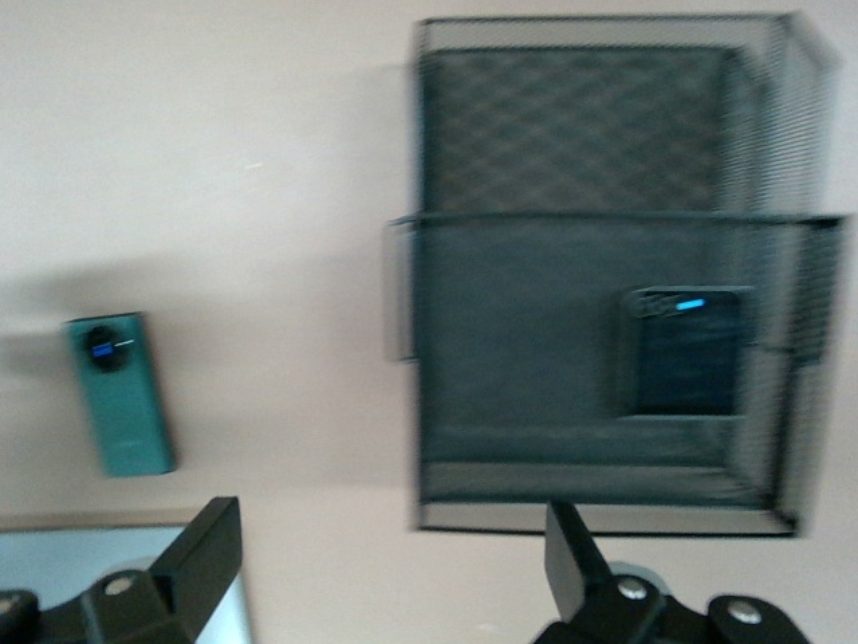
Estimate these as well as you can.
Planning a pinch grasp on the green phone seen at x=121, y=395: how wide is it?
Somewhere near 0.069 m.
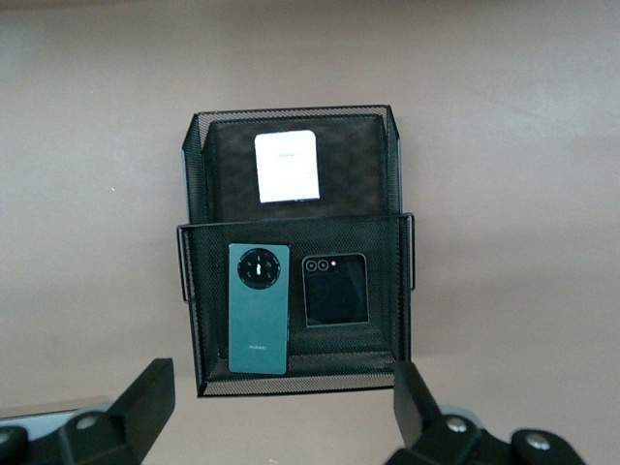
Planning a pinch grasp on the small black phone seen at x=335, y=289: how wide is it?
Somewhere near 0.074 m.
